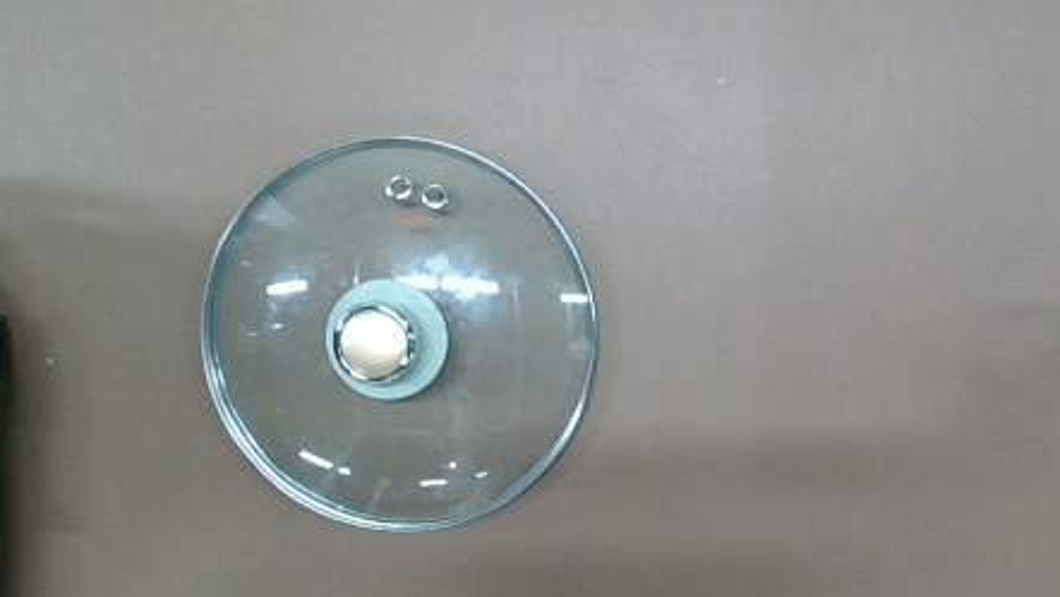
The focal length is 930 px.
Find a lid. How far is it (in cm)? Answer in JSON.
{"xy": [399, 339], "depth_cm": 50.5}
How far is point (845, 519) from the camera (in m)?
0.57
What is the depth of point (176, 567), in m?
0.57
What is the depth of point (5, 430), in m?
0.56
